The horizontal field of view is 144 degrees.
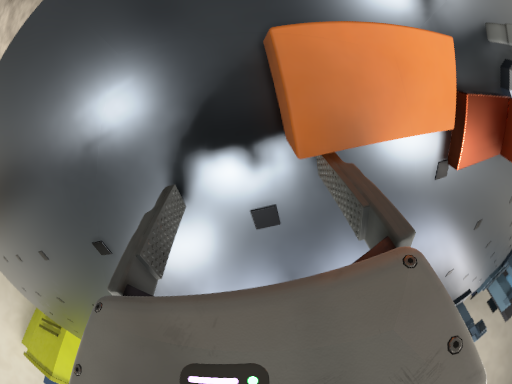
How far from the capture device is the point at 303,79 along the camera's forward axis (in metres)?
0.084

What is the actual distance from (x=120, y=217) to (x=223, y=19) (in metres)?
0.185

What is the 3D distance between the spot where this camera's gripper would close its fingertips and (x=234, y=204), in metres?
0.027

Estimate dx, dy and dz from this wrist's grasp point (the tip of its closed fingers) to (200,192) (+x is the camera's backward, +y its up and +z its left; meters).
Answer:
(-0.009, -0.010, 0.036)

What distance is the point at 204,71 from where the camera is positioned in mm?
108

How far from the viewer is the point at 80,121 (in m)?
0.113

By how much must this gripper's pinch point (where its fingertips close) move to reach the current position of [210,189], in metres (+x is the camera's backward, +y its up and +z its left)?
(-0.008, -0.007, 0.028)

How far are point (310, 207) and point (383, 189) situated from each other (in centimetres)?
7.3

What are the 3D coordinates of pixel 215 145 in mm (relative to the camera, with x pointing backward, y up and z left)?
(-135, 32, 28)

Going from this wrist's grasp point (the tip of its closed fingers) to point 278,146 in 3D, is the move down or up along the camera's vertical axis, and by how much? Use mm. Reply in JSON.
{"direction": "up", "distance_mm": 22}

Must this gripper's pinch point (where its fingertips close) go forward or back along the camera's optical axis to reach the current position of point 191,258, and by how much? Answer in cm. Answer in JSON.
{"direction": "forward", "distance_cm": 5.0}

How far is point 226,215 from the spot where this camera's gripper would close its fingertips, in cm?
4.0

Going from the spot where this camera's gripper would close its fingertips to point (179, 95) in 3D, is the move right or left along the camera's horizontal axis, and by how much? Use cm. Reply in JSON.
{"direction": "left", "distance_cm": 4.2}

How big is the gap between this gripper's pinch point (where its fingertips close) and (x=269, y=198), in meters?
0.027

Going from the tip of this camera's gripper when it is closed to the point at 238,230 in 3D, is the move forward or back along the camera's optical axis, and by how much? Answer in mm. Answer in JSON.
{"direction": "forward", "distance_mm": 31}

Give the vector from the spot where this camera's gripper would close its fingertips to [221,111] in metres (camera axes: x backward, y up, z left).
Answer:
(0.023, 0.043, 0.015)

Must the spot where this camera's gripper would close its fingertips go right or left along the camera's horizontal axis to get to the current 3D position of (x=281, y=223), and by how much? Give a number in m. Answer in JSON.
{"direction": "right", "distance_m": 0.029}

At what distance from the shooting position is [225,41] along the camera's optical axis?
0.099 m

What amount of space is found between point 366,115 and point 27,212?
0.398 m

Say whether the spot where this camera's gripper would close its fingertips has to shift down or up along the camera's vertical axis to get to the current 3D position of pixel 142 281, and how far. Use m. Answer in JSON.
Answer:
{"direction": "down", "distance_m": 0.055}
